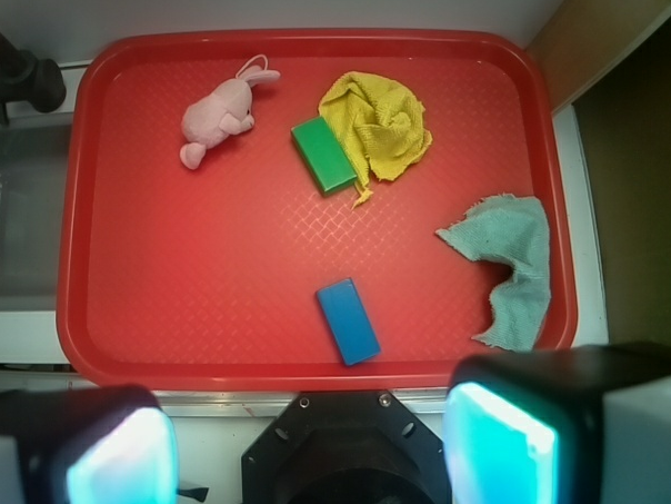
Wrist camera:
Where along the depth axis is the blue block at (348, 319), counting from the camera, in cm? Roughly 27.1cm from the viewpoint.
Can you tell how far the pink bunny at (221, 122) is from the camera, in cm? Somewhere near 27.4cm.
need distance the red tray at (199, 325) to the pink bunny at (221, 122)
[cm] 15.6cm
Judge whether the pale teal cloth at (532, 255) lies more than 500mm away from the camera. no
